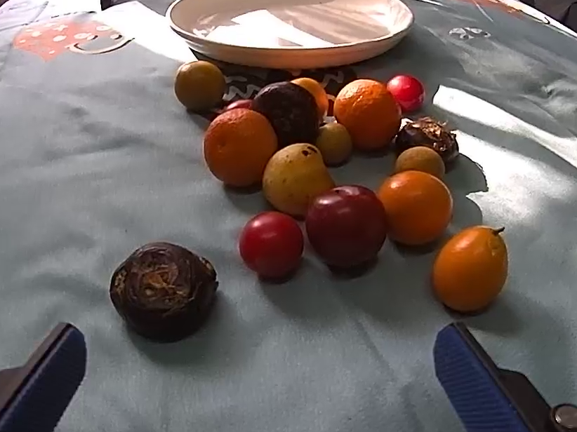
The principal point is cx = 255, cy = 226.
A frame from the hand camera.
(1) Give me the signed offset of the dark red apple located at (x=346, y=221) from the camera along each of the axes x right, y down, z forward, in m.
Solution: [0.039, 0.008, 0.190]
